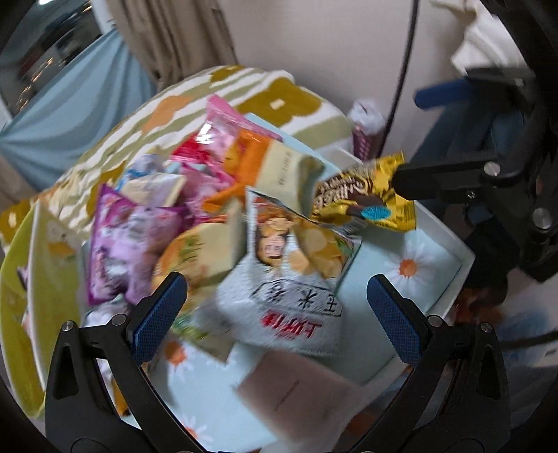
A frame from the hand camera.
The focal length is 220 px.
Q1. What's the difference between how far the surface at (431, 221) is and how far the surface at (285, 256) is from the camera? Reply in plain English.
A1. Along the viewing axis, the surface at (431, 221) lies beyond the surface at (285, 256) by 2.9 centimeters.

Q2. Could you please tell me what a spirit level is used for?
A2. It is used to check whether a surface is perfectly horizontal or vertical.

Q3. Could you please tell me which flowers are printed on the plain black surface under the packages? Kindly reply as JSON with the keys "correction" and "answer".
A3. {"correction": "The surface under the packages is not plain black; it is a light bluish-white.", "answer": "It is printed with daisy-like flowers that have white petals and orange centres."}

Q4. I want the depth gap: how far behind the chip bag at (296, 279) is the surface at (259, 101)? Reply in plain English.
A4. In this image, the surface at (259, 101) is behind the chip bag at (296, 279) by roughly 55.5 centimeters.

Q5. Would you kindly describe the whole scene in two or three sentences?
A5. Many wrapped packages in purple, pink, orange, gold and brown are heaped on a light surface decorated with flowers. Dark gripper parts come in from the bottom and the right side of the view. Behind the pile there is striped, patterned fabric, with a blue cloth and a pale wall further back.

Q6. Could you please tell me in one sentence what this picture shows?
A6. A dark gripper is reaching over a pile of colourful snack packages on a table with a flower-patterned surface.

Q7. The surface at (119, 88) — depth? Reply in plain English.
A7. The depth of the surface at (119, 88) is 95.4 centimeters.

